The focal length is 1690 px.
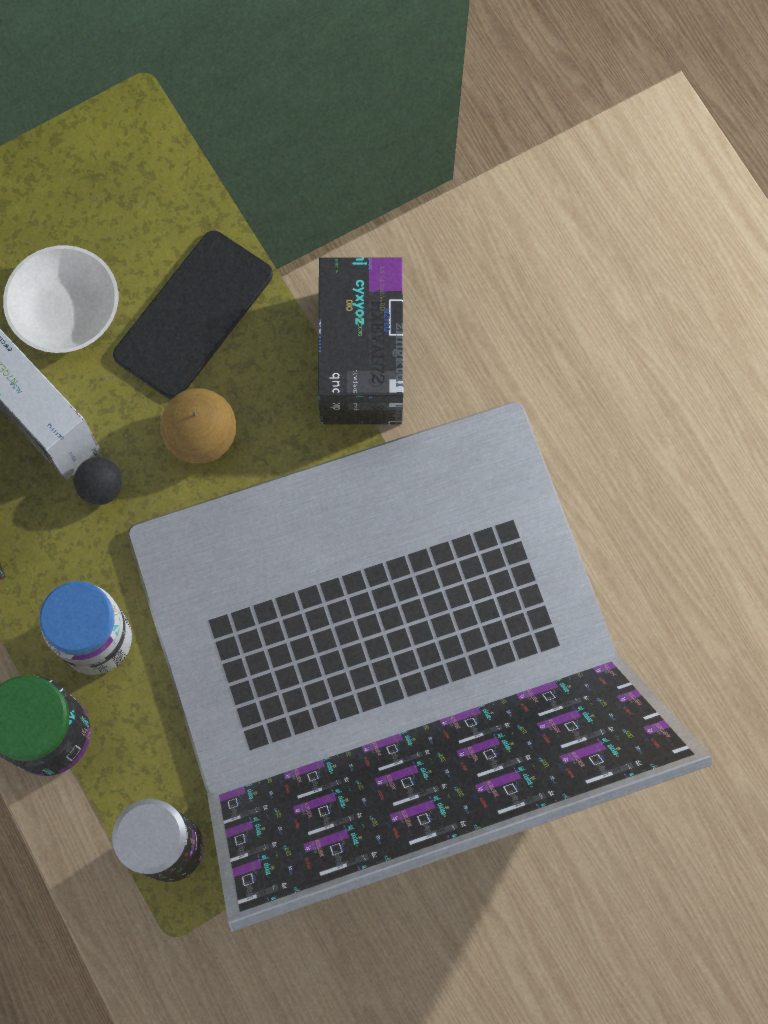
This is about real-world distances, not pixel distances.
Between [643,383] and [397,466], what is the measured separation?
224 mm

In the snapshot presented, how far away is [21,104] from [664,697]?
87.5cm

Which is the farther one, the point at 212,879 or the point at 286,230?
the point at 286,230

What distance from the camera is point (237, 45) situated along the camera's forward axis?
1804mm

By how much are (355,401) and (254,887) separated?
40.8cm

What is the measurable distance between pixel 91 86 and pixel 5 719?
2.469 ft

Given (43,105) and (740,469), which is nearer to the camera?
(740,469)

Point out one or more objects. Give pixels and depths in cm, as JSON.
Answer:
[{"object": "laptop", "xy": [394, 663], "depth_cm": 136.3}, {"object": "phone", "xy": [193, 314], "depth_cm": 144.4}]

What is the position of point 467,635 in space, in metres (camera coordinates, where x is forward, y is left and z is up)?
(1.368, -0.068, -0.100)

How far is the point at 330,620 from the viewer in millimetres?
1372

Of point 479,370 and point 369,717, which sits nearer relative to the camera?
point 369,717

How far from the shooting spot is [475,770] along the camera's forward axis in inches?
48.82

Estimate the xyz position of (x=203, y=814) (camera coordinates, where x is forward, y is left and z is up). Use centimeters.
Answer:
(134.3, 14.3, -24.0)

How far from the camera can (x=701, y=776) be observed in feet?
4.438

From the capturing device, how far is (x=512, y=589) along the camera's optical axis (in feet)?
4.523

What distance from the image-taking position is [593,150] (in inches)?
58.83

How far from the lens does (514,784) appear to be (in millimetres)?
1202

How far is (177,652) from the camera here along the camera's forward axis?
4.476 ft
